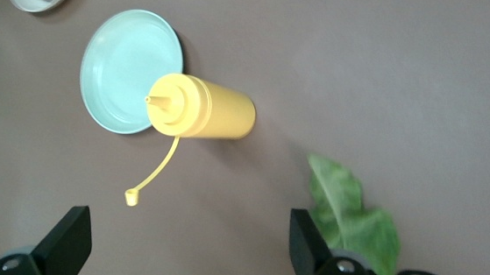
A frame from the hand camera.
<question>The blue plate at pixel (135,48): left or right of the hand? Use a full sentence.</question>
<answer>To grasp the blue plate at pixel (135,48), the jaws have to slide left.</answer>
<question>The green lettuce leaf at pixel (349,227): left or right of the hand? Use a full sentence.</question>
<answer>To grasp the green lettuce leaf at pixel (349,227), the jaws have to slide right.</answer>
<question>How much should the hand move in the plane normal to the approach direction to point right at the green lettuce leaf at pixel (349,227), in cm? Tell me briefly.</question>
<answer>Shift 16.2 centimeters to the right and 11.5 centimeters down.</answer>
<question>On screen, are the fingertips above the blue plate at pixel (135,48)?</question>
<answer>No.</answer>
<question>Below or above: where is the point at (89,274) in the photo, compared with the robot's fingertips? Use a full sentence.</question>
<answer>In the photo, the point at (89,274) is below the robot's fingertips.</answer>
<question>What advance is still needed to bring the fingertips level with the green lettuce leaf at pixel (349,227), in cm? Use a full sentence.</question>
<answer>Moving straight along its axis, the tool tip reaches the level of the green lettuce leaf at pixel (349,227) after 20.1 centimeters.</answer>
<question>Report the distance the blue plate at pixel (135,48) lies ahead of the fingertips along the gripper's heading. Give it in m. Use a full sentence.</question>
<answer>Projected onto the approach axis, the distance from the fingertips to the blue plate at pixel (135,48) comes to 0.407 meters.</answer>
